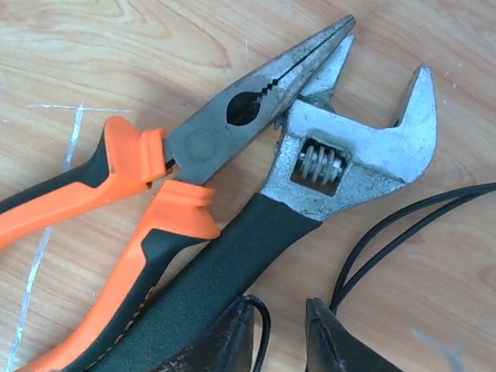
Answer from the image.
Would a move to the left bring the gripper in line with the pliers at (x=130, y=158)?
yes

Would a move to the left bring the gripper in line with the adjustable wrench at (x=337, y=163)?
no

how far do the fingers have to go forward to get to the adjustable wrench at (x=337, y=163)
Approximately 3.0 cm.

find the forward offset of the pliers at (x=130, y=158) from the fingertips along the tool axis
1.9 cm from the fingertips.

